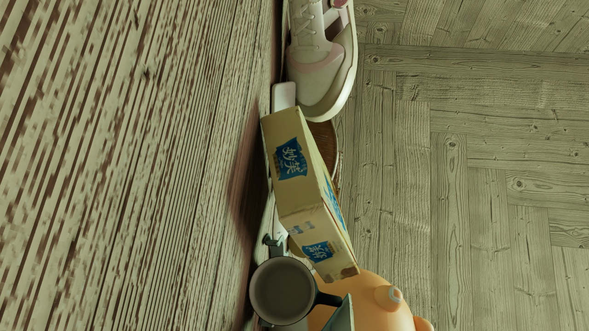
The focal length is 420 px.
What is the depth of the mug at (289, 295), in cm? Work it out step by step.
Edge pixels: (249, 298), (341, 298)
Real size ≈ 12.4 cm
Apparent size = 341 - 249 = 92 px
Depth = focal length × real size / apparent size = 420 × 12.4 / 92 = 56.6 cm
